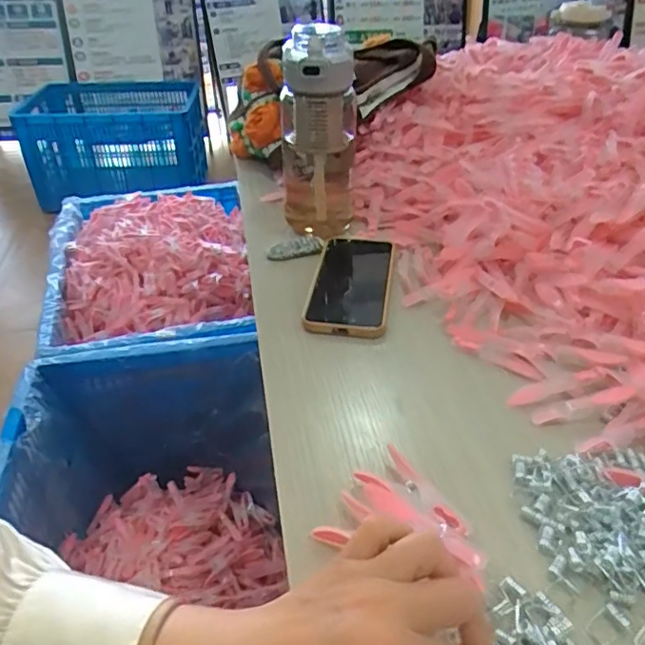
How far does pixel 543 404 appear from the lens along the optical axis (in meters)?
0.44

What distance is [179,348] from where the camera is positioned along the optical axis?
1.03m

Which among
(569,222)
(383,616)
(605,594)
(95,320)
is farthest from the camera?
(95,320)

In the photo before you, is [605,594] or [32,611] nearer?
[32,611]

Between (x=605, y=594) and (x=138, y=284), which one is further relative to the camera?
(x=138, y=284)

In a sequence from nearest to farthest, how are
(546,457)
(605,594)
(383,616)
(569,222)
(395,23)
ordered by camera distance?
1. (383,616)
2. (605,594)
3. (546,457)
4. (569,222)
5. (395,23)

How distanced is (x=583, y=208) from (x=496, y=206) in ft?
0.28

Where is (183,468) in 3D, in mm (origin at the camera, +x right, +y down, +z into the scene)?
(-270, 282, 1118)

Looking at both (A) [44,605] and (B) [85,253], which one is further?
(B) [85,253]

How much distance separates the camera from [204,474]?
1119 mm

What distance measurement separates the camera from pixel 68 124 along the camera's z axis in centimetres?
203.4

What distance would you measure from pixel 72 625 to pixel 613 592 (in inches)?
11.30

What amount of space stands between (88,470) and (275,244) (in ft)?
1.99

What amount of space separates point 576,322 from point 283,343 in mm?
252

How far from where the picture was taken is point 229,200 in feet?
5.19

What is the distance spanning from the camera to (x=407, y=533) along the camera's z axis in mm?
292

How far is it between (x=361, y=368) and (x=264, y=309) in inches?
4.54

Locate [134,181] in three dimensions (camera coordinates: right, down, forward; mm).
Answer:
(-784, -590, 2414)

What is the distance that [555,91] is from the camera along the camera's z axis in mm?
733

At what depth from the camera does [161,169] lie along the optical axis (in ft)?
7.84

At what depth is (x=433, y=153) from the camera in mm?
715

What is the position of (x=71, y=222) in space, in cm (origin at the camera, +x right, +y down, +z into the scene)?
(-59.3, -23.7, 136.8)

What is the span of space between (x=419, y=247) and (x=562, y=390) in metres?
0.24
